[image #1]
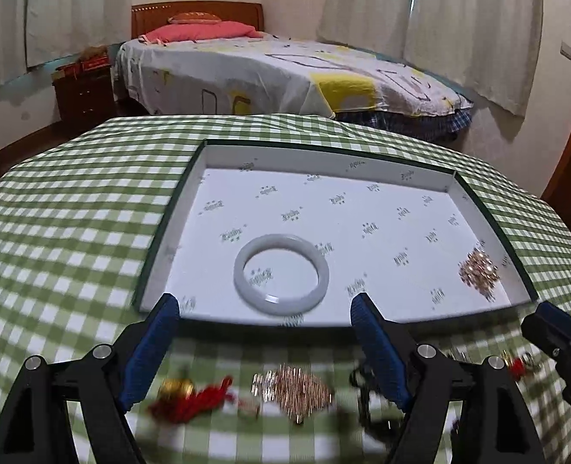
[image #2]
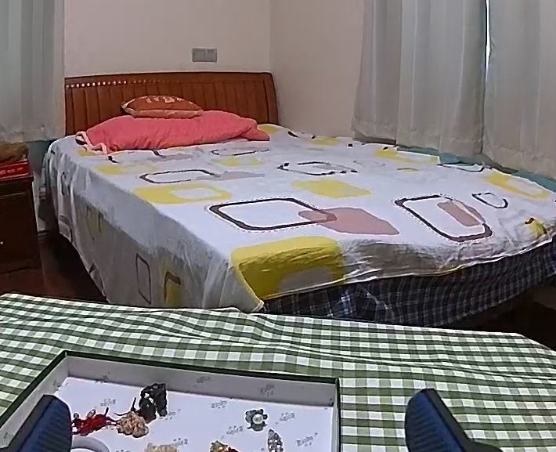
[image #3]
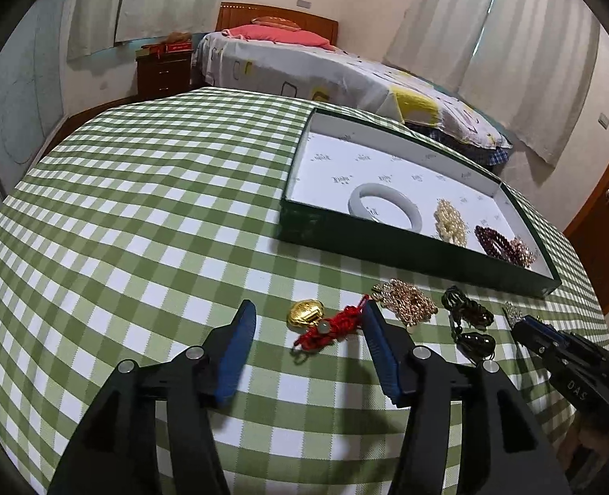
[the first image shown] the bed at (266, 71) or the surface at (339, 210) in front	the surface at (339, 210)
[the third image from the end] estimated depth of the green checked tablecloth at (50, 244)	0.179m
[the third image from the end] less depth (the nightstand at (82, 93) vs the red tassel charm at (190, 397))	the red tassel charm
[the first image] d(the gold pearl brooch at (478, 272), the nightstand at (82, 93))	2.180m
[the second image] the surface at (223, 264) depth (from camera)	0.773m
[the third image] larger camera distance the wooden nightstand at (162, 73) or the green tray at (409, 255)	the wooden nightstand
